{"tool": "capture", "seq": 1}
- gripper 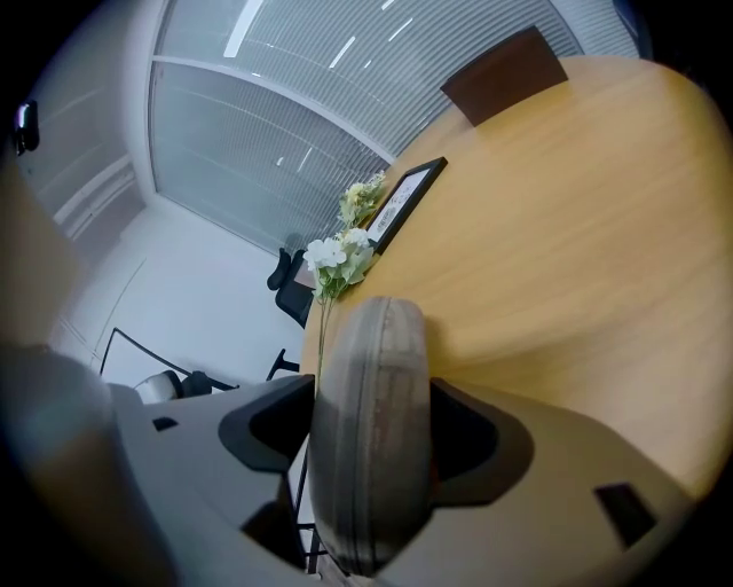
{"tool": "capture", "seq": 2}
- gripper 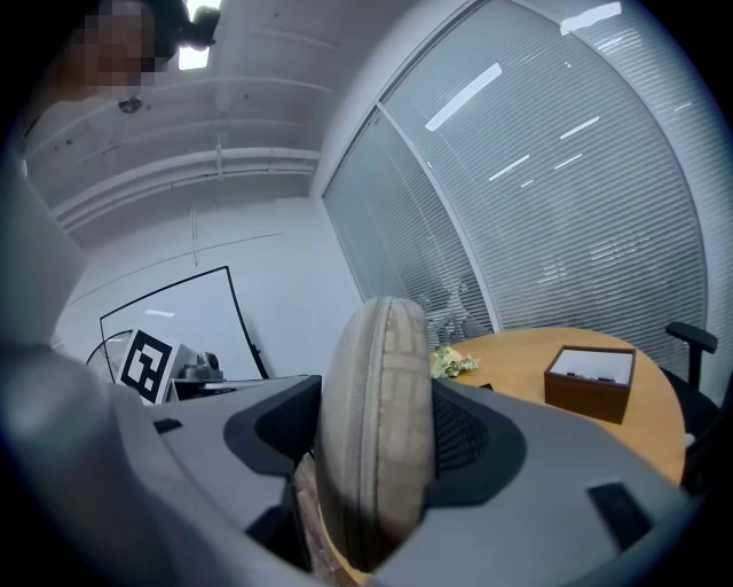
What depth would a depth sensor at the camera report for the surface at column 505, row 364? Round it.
20 in
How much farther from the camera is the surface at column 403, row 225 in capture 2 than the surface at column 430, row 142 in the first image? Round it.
28 in
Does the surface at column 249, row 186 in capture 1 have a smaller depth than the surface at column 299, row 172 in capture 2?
yes
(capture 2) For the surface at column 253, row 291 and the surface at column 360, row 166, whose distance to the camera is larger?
the surface at column 253, row 291
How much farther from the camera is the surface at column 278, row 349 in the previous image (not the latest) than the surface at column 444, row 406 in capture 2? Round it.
46 in
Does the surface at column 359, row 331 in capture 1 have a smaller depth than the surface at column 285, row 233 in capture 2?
yes
